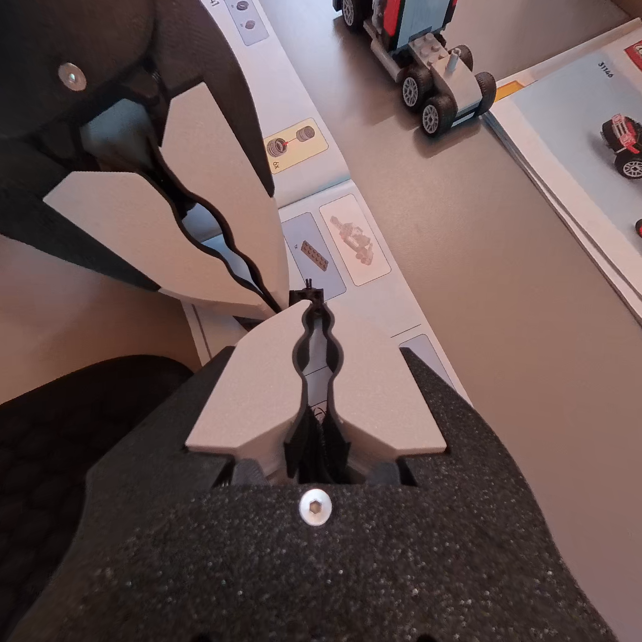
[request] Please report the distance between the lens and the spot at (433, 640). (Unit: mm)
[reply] 37 mm.
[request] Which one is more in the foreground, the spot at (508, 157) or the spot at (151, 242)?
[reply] The spot at (151, 242).
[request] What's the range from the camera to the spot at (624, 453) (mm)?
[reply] 132 mm.
